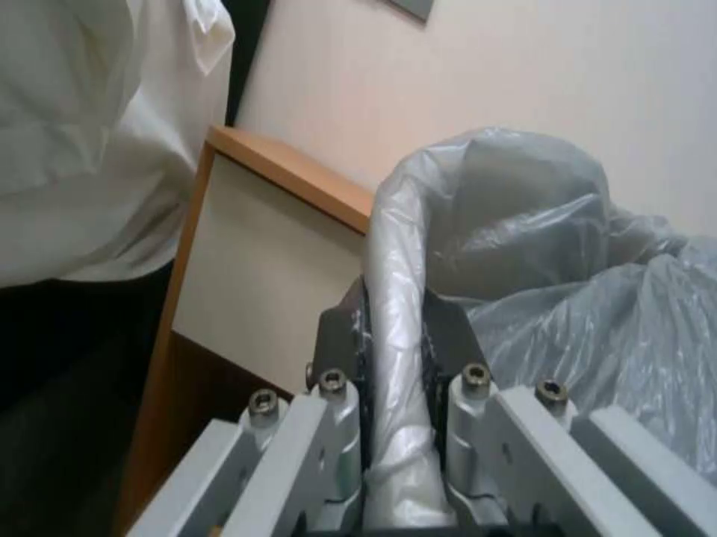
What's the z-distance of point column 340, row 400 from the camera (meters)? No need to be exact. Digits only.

0.10

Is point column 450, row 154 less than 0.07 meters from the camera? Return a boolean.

false

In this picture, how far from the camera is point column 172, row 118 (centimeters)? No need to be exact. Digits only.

40

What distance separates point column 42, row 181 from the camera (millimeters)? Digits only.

198

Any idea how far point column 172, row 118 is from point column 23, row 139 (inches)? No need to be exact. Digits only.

9

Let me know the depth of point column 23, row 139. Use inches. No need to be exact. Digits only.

7

